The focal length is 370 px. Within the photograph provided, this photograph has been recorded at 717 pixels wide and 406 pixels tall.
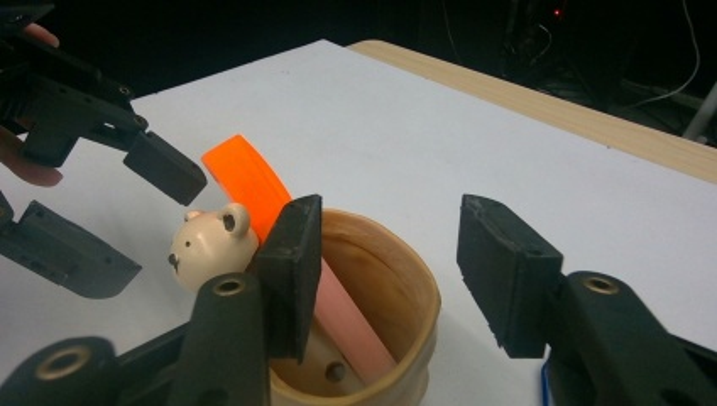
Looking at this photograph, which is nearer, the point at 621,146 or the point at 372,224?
the point at 372,224

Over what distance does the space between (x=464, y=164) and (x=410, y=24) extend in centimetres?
125.9

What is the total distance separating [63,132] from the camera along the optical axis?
0.567 ft

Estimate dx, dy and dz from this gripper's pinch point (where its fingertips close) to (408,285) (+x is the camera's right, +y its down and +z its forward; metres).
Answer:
(0.010, 0.024, 0.026)

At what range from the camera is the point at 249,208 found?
0.378 feet

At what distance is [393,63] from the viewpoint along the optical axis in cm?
50.8

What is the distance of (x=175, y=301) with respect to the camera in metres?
0.21

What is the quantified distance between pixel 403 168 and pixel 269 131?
13.9 centimetres

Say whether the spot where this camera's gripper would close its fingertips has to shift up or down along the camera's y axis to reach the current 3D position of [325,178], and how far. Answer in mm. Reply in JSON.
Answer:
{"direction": "up", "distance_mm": 25}

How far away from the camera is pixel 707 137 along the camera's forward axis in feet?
3.98

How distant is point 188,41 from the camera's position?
866 mm

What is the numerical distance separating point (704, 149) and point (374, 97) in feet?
1.01

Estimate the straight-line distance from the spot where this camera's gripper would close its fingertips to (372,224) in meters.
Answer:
0.03

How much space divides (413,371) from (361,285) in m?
0.06

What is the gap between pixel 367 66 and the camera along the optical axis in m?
0.46

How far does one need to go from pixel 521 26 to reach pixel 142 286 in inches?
68.12

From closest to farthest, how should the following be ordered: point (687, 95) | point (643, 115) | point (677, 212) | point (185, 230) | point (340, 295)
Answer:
point (185, 230)
point (340, 295)
point (677, 212)
point (687, 95)
point (643, 115)

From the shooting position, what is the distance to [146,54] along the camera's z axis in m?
0.81

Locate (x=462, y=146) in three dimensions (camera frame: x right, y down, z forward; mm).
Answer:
(89, -48, 314)

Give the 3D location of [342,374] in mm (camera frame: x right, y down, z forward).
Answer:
(-7, 73, 156)

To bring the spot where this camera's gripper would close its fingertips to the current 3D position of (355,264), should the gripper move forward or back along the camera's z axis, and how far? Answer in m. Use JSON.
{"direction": "forward", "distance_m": 0.045}

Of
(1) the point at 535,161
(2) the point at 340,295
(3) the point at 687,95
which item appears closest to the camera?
(2) the point at 340,295

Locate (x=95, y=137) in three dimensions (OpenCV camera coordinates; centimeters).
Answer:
(-13.0, -3.2, 18.1)

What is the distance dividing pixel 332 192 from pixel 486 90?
0.27 metres

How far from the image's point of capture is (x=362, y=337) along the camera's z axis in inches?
5.15

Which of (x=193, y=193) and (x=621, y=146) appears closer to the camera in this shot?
(x=193, y=193)

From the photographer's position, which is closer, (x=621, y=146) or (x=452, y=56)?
(x=621, y=146)
